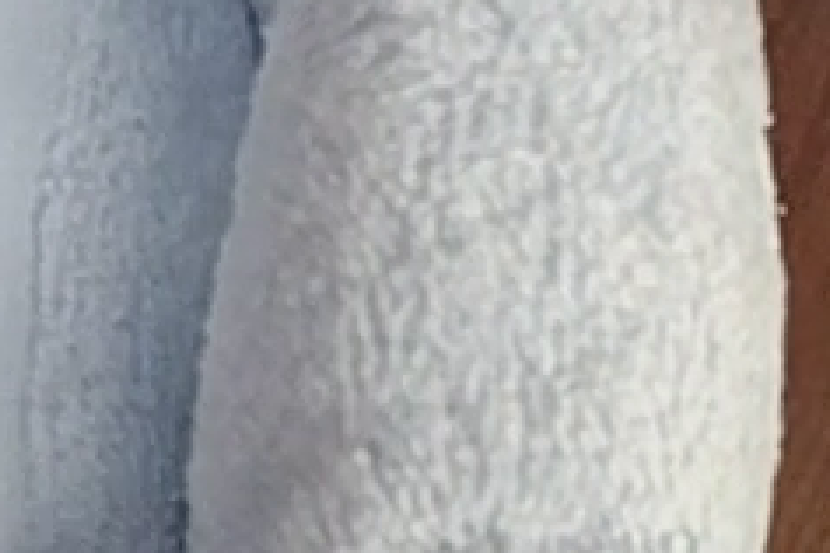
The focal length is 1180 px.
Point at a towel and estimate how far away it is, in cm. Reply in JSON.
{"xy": [488, 442], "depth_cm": 7.9}
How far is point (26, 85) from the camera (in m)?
0.11
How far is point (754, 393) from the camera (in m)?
0.09
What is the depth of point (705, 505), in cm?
8.4
